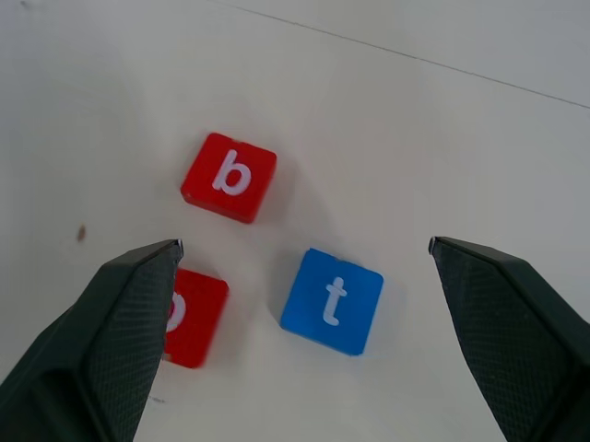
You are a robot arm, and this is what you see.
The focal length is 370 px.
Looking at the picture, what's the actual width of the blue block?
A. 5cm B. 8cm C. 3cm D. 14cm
C. 3cm
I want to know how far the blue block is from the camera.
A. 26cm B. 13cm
B. 13cm
